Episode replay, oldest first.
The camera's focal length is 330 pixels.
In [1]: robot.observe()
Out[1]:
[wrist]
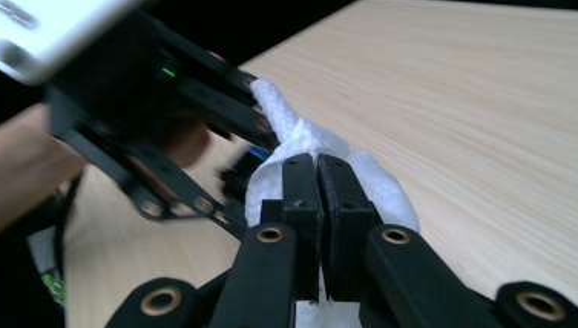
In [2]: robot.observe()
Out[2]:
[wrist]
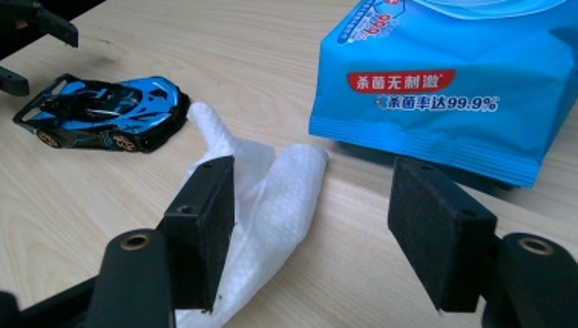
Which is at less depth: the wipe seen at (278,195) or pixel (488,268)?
pixel (488,268)
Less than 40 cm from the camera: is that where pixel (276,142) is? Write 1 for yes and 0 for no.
1
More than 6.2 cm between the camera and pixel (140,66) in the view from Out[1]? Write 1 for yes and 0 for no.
1
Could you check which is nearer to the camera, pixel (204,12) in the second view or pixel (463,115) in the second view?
pixel (463,115) in the second view
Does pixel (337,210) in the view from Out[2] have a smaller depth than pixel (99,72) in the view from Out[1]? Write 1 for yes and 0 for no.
0
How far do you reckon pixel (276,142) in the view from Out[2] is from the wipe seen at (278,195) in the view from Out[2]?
7 cm
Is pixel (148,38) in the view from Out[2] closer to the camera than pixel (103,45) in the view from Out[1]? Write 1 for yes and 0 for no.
0
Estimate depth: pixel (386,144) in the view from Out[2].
17 cm
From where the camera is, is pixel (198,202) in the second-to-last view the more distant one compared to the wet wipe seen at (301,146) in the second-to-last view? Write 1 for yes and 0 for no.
1
